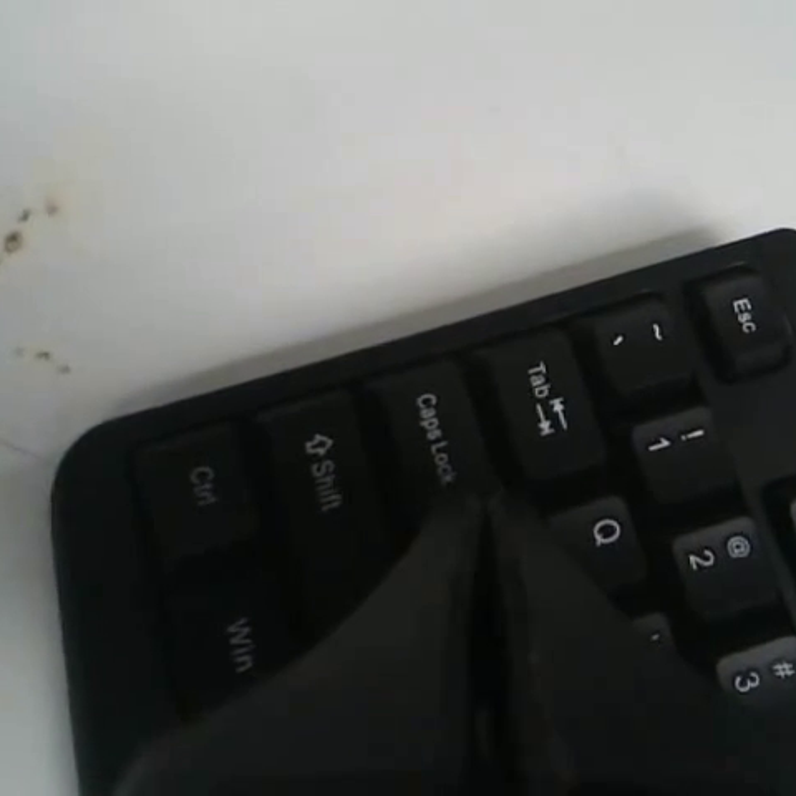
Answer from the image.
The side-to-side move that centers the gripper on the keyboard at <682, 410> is 3.4 cm right.
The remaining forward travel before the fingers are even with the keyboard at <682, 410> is 2.5 cm.
